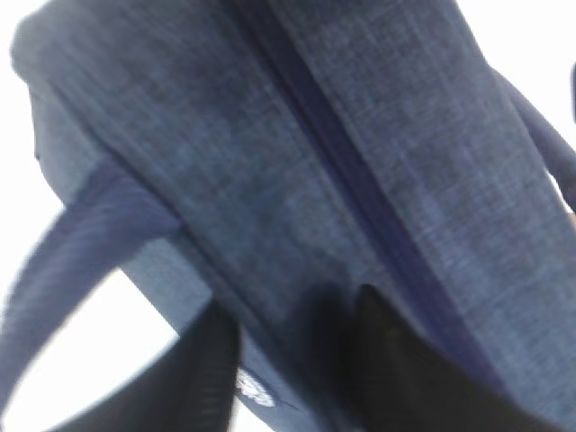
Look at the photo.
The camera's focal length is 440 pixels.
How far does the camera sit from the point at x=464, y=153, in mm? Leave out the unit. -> 122
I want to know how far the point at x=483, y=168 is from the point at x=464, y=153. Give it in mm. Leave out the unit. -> 8
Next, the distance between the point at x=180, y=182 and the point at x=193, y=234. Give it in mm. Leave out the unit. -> 12
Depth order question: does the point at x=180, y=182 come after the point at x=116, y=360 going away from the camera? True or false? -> false
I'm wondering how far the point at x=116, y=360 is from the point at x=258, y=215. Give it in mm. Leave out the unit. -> 226
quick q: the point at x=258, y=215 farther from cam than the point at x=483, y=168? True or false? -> false
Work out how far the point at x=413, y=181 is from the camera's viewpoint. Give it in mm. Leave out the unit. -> 117
